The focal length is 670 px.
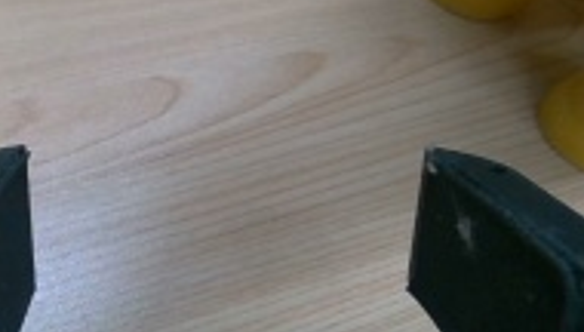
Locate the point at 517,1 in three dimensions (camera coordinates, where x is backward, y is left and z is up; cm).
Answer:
(-25.4, -7.7, 5.8)

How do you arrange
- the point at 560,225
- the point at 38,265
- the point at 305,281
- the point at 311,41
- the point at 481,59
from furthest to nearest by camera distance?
1. the point at 481,59
2. the point at 311,41
3. the point at 305,281
4. the point at 38,265
5. the point at 560,225

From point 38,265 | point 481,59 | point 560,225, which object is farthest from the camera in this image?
point 481,59

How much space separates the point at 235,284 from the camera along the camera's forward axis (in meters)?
0.163

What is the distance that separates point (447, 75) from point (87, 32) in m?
0.118

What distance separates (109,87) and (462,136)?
0.358 ft

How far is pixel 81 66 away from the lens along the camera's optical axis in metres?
0.182

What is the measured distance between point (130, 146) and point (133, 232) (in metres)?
0.026

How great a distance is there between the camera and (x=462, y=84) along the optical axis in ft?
0.762

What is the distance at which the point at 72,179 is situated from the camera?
0.532 ft

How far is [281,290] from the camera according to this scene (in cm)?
16.6

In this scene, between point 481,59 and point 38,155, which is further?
point 481,59

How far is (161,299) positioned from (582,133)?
0.141 metres

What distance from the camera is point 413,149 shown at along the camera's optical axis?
209mm

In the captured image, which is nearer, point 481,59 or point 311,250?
point 311,250

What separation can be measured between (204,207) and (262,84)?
0.048 meters

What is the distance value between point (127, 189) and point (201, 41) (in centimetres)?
5.9

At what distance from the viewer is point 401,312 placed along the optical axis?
6.89 inches

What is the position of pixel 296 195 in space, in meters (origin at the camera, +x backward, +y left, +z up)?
(-0.184, 0.000, -0.008)

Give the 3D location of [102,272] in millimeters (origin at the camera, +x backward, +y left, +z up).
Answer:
(-152, 44, -25)

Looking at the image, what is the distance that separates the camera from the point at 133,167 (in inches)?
6.72

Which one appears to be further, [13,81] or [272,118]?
[272,118]

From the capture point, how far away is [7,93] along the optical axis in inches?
6.64
